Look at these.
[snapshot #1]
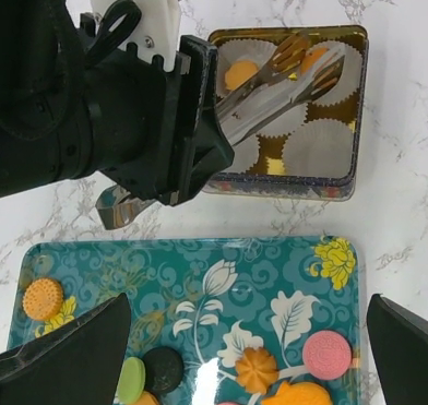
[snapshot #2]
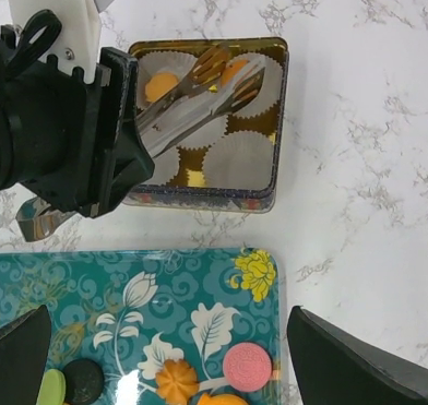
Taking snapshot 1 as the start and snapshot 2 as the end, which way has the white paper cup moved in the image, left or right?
left
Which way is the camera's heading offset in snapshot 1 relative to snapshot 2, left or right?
left
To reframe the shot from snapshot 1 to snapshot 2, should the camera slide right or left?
right
